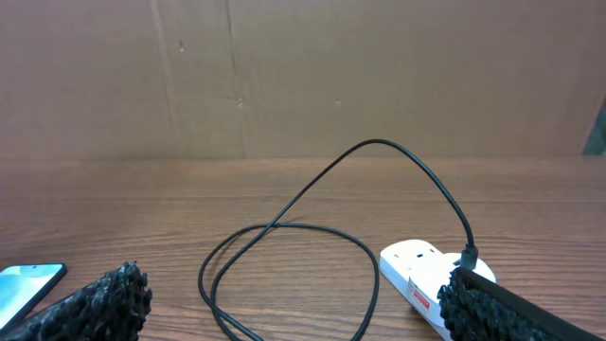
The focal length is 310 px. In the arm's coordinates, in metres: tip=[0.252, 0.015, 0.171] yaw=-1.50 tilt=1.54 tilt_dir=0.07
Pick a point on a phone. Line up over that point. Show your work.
Phone: at (28, 280)
Spot straight below the gripper: below the picture
Offset right in the picture ≈ -0.315 m
Offset up in the picture ≈ 0.180 m
Picture right, in the arm's axes = (cos(yaw), sin(yaw)) = (cos(-1.50), sin(-1.50)) = (0.071, -0.997)
Picture up, in the arm's axes = (-sin(yaw), cos(yaw)) = (0.997, 0.071)
Move = offset right × picture right + offset up × picture up = -0.315 × (0.071, -0.997) + 0.180 × (0.997, 0.071) = (0.157, 0.327) m
Goal = tip + move = (0.252, 0.015) + (0.157, 0.327) = (0.409, 0.342) m
Length of the move = √(0.157² + 0.327²) = 0.363 m
Lined up already (within 0.02 m)? 0.363 ≥ 0.02, so no
